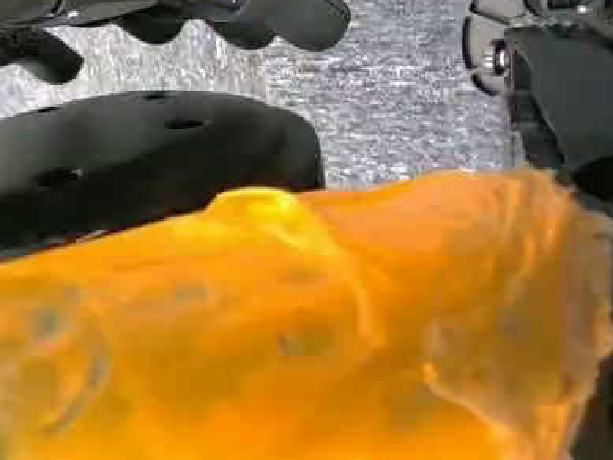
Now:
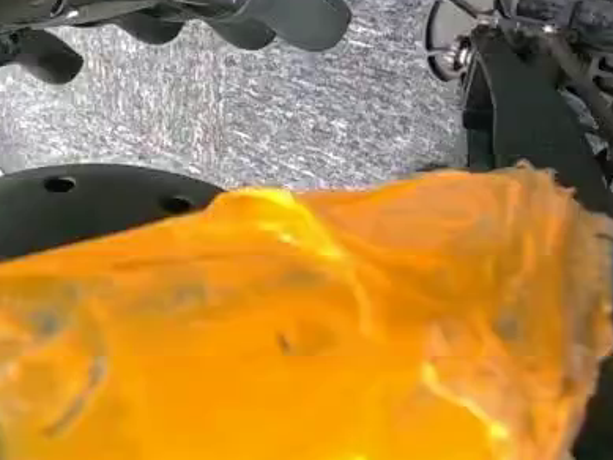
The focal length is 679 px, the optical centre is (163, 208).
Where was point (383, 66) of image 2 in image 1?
[430, 100]
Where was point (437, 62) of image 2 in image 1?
[481, 78]
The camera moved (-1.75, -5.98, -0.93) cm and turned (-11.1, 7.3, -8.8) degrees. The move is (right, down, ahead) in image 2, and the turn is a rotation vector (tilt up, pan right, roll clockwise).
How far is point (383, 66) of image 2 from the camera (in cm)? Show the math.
Same point in image 1: (430, 100)
Lens distortion: small
With the camera's turn undone = (430, 100) rotated by (11.1, -7.3, 8.8) degrees = (367, 4)
Shift in y = 4 − 66 = -62 px
Pixels from centre = 4 − 208 = -204 px
Depth = (focal length × move down − pixels from centre × move ahead) ÷ shift = (679 × (-5.98) − (-204) × (-0.93)) ÷ (-62) = (-4060.42 − 189.72) ÷ (-62) = -4250.14 ÷ (-62) = 68.6 cm
